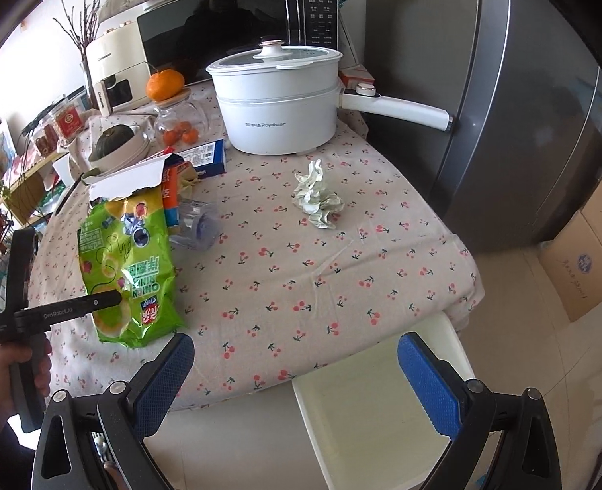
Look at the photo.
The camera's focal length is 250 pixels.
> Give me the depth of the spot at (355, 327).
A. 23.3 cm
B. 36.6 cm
A
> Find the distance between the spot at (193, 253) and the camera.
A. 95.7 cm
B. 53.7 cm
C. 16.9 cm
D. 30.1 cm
D
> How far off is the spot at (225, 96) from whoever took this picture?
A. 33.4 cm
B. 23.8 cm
A
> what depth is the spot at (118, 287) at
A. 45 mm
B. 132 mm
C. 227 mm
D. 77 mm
C
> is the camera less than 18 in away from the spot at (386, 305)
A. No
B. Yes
B
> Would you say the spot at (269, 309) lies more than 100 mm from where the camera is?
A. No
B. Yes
B
